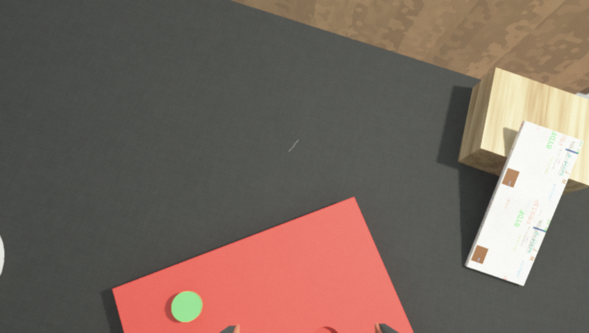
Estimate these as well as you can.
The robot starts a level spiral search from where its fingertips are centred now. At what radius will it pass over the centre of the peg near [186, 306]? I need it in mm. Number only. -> 68
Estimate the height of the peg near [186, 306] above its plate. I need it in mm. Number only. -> 9
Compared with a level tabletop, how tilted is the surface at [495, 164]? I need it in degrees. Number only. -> 90
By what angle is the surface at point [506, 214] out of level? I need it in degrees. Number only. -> 23
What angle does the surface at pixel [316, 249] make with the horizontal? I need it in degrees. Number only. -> 0
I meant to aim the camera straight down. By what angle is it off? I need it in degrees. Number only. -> 18
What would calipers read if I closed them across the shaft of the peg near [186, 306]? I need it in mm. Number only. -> 21
